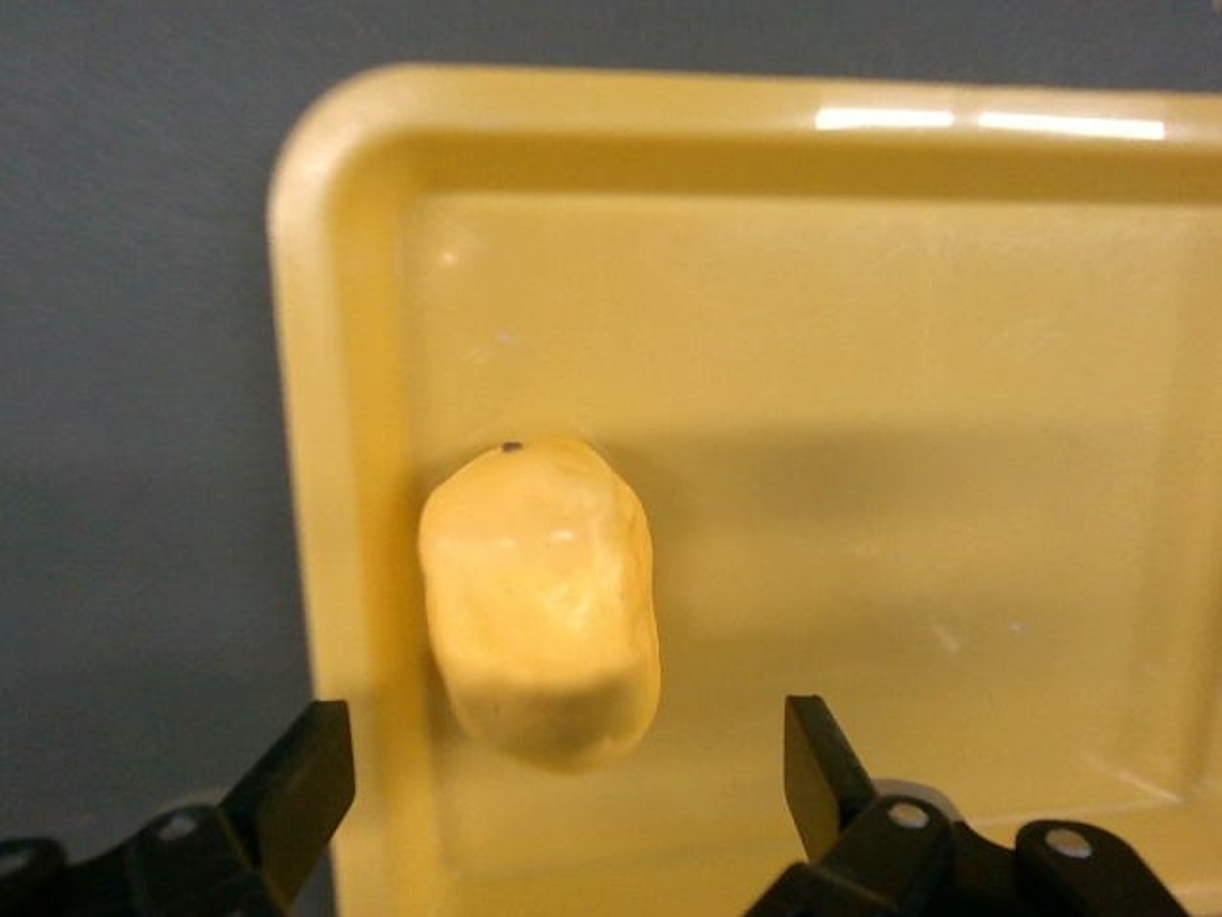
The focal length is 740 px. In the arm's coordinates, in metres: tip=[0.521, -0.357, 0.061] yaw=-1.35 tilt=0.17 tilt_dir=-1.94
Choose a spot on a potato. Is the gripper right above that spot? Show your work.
Potato: pixel (545, 597)
Spot straight below the gripper: (565, 711)
Gap right in the image ≈ -0.004 m
Gap up in the image ≈ 0.030 m
Image right, in the arm's axes = (cos(yaw), sin(yaw)) = (cos(-1.35), sin(-1.35)) = (0.219, -0.976)
Image up, in the arm's axes = (-sin(yaw), cos(yaw)) = (0.976, 0.219)
Move = gap right × image right + gap up × image up = -0.004 × (0.219, -0.976) + 0.030 × (0.976, 0.219) = (0.028, 0.010) m
Target = tip + move = (0.521, -0.357) + (0.028, 0.010) = (0.549, -0.347) m
Distance to move = √(0.028² + 0.010²) = 0.030 m
Lined up (within 0.02 m)? 0.030 ≥ 0.02, so no
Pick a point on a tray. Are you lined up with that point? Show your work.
Tray: pixel (802, 134)
Spot straight below the gripper: (565, 711)
Gap right in the image ≈ 0.069 m
Gap up in the image ≈ 0.139 m
Image right, in the arm's axes = (cos(yaw), sin(yaw)) = (cos(-1.35), sin(-1.35)) = (0.219, -0.976)
Image up, in the arm's axes = (-sin(yaw), cos(yaw)) = (0.976, 0.219)
Move = gap right × image right + gap up × image up = 0.069 × (0.219, -0.976) + 0.139 × (0.976, 0.219) = (0.151, -0.037) m
Target = tip + move = (0.521, -0.357) + (0.151, -0.037) = (0.672, -0.394) m
Distance to move = √(0.151² + (-0.037)²) = 0.155 m
Lined up (within 0.02 m)? 0.155 ≥ 0.02, so no
